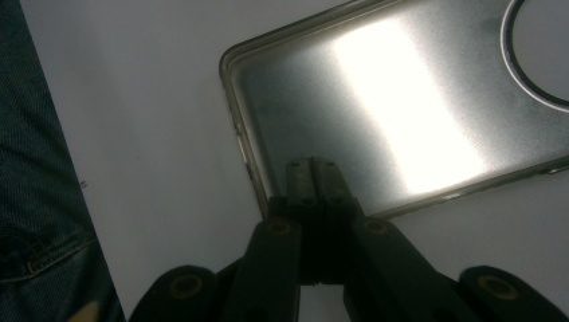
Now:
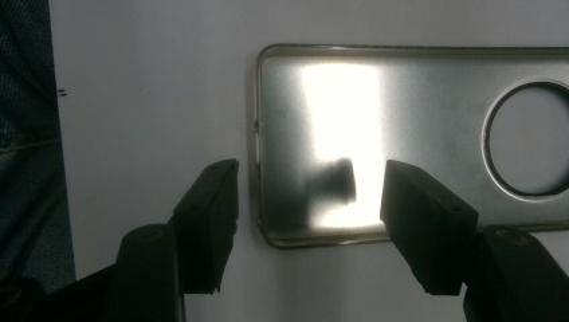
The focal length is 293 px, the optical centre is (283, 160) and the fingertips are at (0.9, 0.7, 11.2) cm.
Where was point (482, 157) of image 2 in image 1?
[514, 81]
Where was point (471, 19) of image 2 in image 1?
out of view
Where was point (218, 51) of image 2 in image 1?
[187, 82]
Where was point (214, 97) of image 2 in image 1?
[197, 125]
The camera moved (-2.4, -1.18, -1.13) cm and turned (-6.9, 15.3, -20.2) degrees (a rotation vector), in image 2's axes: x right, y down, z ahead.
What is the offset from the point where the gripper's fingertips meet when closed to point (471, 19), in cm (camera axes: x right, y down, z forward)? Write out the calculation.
Match in image 1: out of view, so can't triangulate
Depth ≈ 13.1 cm
Right of the camera = (x - centre x) · depth / focal length = (471 - 283) · 13.1 / 293 = 8.4 cm
Down from the camera = (y - centre y) · depth / focal length = (19 - 160) · 13.1 / 293 = -6.3 cm
Offset = (right, down, depth) - fingertips = (8.4, -6.3, 13.1) - (0.9, 0.7, 11.2) = (7.5, -7.0, 1.9) cm
Between the fingers? no
